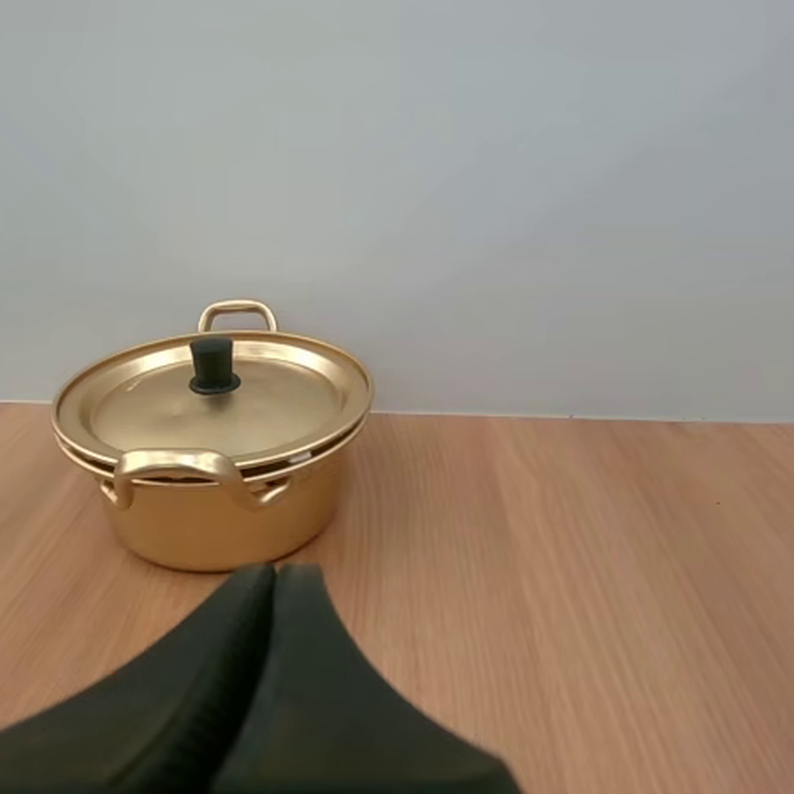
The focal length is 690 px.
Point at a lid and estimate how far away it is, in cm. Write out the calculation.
Position in the image: (257, 396)
Endpoints: (73, 380), (372, 388)
Size in the image = sqrt((372 - 73)**2 + (388 - 380)**2) = 299 px
True size ~ 16.4 cm
Distance from the camera = focal length * true size / size in the image = 690 * 16.4 / 299 = 37.8 cm
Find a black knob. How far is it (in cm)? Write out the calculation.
Position in the image: (213, 373)
Endpoints: (215, 338), (215, 394)
Size in the image = 394 - 338 = 56 px
True size ~ 3.0 cm
Distance from the camera = focal length * true size / size in the image = 690 * 3.0 / 56 = 37.0 cm
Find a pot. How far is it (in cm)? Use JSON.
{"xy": [209, 438], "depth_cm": 32.2}
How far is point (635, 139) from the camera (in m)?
0.408
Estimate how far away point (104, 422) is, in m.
0.343
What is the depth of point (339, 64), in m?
0.395
